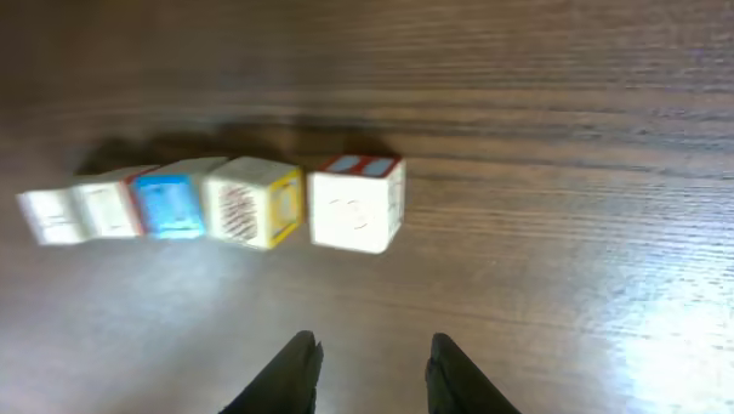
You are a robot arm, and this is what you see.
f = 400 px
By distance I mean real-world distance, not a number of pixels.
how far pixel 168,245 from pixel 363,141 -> ~6 in
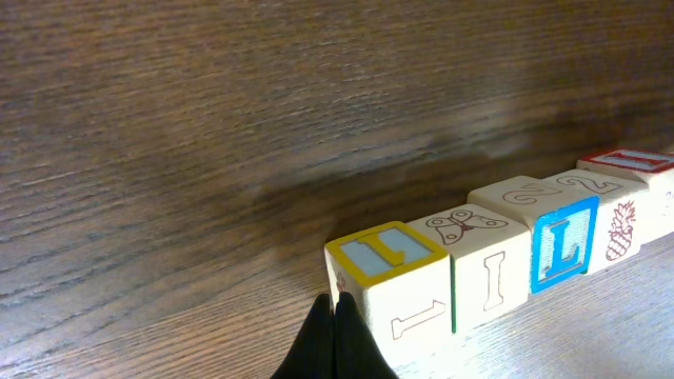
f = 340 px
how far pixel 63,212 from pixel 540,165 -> ~7 in
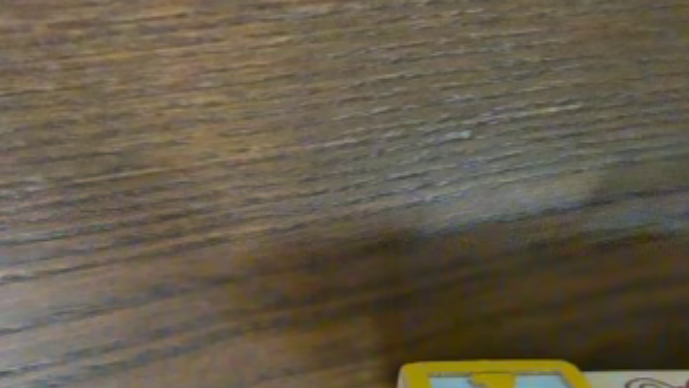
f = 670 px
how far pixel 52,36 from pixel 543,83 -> ~3 in
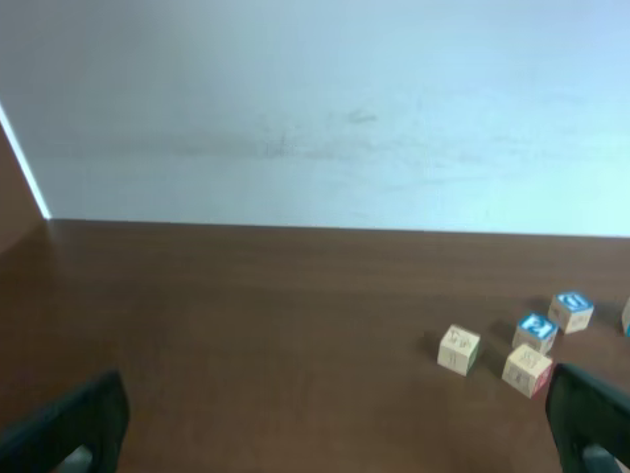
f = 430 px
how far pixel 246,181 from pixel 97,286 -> ~10 in
